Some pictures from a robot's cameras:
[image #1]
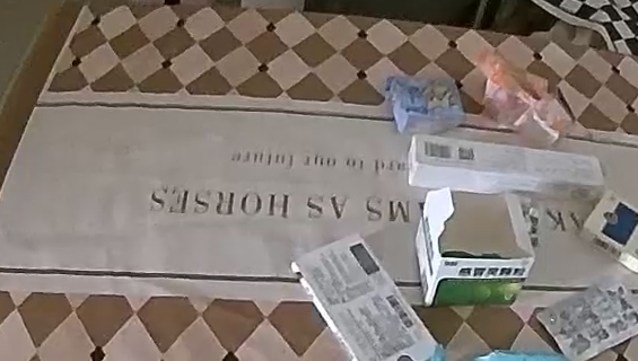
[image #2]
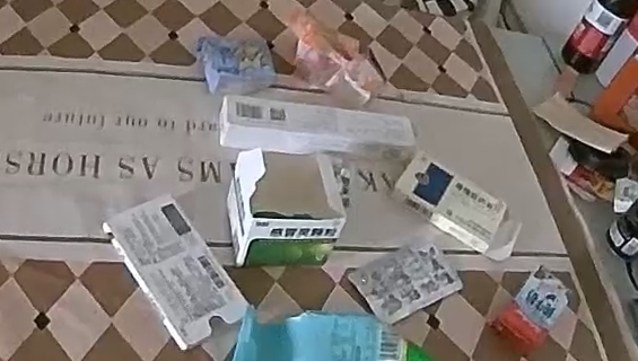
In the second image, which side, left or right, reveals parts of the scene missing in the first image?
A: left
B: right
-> B
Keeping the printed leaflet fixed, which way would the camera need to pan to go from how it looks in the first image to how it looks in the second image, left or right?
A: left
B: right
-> B
